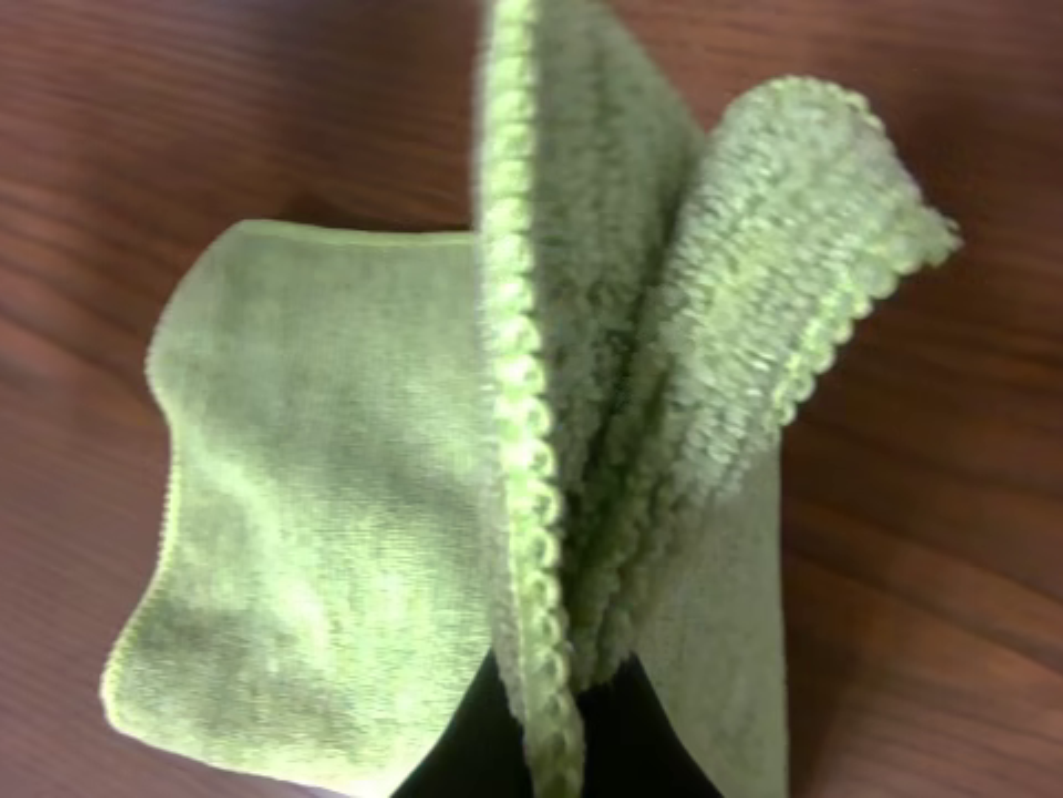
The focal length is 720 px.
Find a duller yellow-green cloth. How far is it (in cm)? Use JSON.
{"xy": [550, 499], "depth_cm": 7.8}
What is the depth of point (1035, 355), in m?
0.173
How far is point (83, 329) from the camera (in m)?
0.237
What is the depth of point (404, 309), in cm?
20.6
